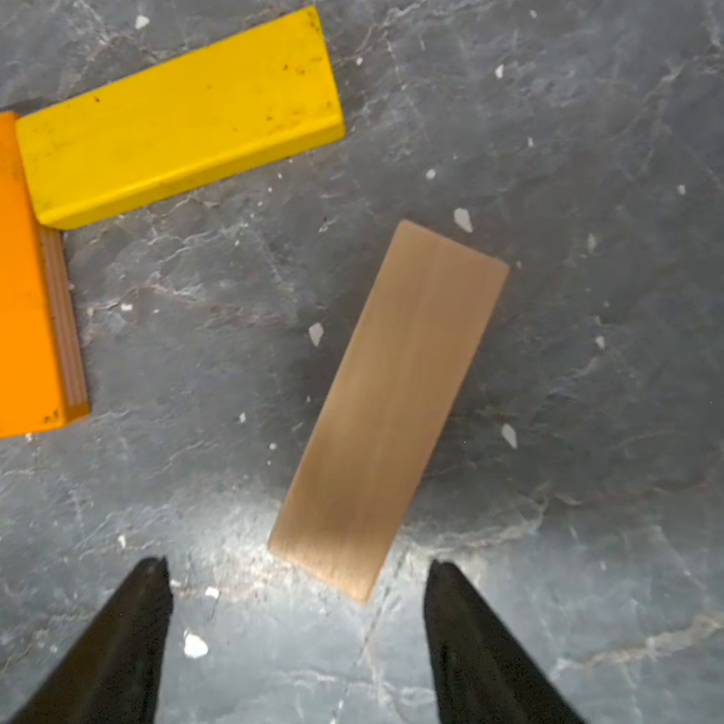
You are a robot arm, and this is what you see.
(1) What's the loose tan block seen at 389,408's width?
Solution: Around 1.1 inches, I'd say.
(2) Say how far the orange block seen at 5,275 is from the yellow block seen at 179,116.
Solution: Somewhere around 2.6 inches.
